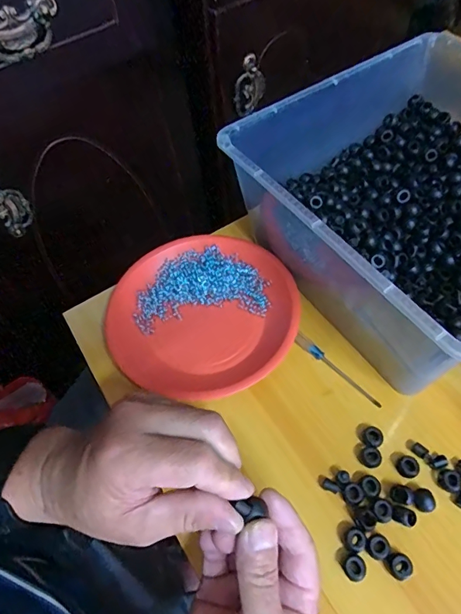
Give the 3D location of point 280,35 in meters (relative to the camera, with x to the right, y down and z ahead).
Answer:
(0.065, -0.355, 0.548)

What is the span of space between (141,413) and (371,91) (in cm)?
42.1

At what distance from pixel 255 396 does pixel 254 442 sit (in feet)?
0.133

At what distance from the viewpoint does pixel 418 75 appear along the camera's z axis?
0.484 m

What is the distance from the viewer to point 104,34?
462mm

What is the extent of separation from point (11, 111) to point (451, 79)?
20.07 inches

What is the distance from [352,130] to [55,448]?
44.6cm

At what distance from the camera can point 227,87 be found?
1.888ft

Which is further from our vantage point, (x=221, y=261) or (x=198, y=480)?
(x=221, y=261)

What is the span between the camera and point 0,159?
1.810 ft

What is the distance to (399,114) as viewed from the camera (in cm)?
50.3

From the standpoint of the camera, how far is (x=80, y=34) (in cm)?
44.0

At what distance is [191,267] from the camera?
0.475 metres

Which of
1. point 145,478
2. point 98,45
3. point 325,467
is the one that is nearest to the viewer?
point 145,478

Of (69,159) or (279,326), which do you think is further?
(69,159)

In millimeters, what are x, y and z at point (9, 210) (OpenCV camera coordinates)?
(-283, -123, 538)

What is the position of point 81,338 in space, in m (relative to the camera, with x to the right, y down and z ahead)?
(-0.162, 0.034, 0.455)

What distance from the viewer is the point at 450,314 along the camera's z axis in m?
0.395

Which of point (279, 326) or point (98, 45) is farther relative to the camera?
point (98, 45)

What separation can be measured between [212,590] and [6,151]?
548 millimetres

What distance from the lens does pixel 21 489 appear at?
10.33 inches

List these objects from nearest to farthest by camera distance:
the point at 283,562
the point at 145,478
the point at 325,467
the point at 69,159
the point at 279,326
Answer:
the point at 145,478 → the point at 283,562 → the point at 325,467 → the point at 279,326 → the point at 69,159

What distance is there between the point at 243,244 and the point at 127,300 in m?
0.144
